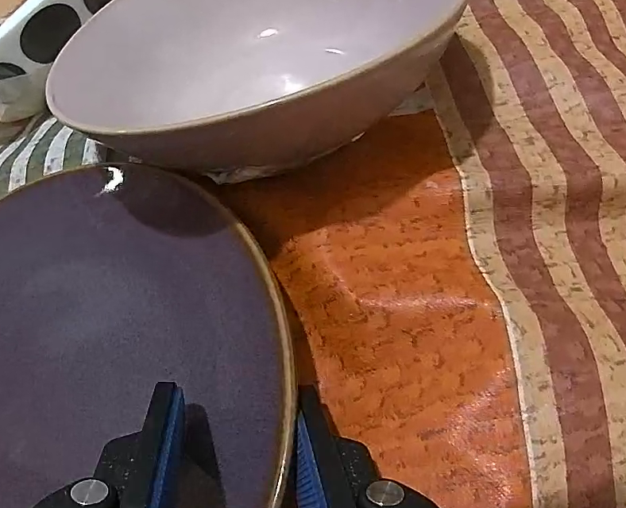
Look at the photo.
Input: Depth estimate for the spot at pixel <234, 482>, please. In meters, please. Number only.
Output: 0.101
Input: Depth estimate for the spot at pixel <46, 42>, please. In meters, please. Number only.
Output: 0.201
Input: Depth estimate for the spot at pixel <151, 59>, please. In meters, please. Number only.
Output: 0.194
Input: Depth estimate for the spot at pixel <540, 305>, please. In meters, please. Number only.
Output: 0.118
